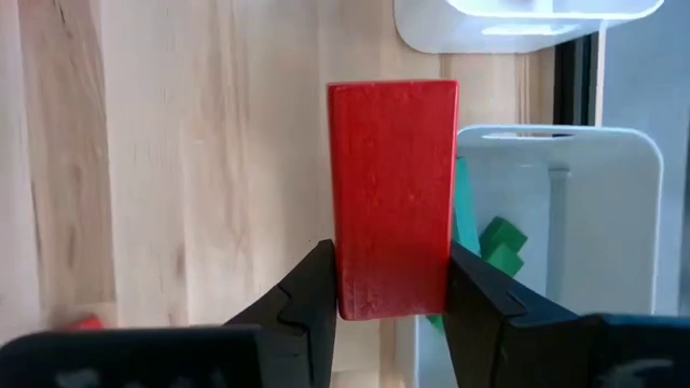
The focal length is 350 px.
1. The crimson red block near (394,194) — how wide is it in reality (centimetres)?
Looks like 2.8 cm.
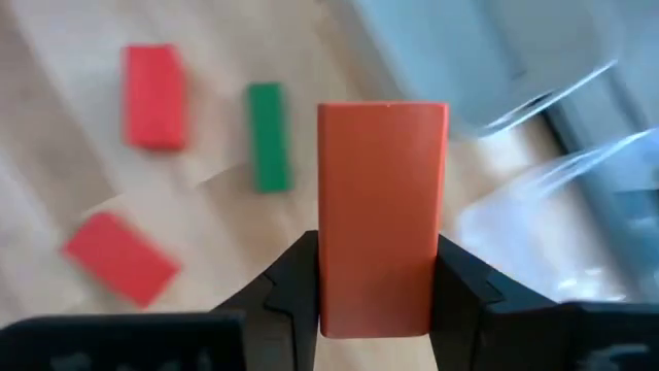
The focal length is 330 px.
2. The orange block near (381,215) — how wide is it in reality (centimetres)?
Looks like 2.8 cm.
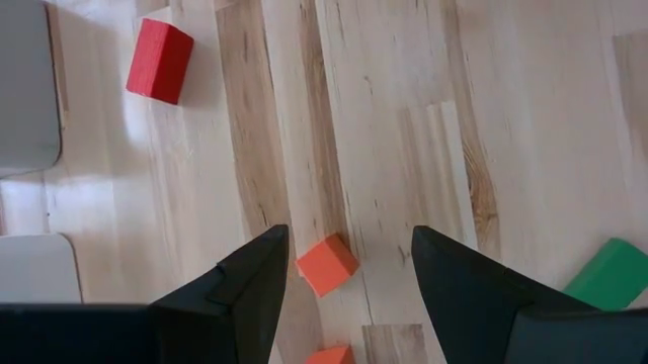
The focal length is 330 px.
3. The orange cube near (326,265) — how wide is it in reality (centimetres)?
Looks like 3.5 cm.
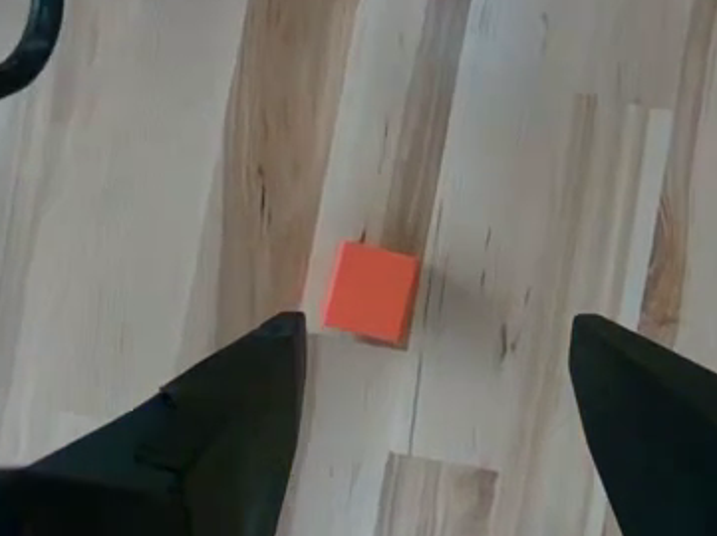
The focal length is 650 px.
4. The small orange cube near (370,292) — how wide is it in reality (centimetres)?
Looks like 3.0 cm.
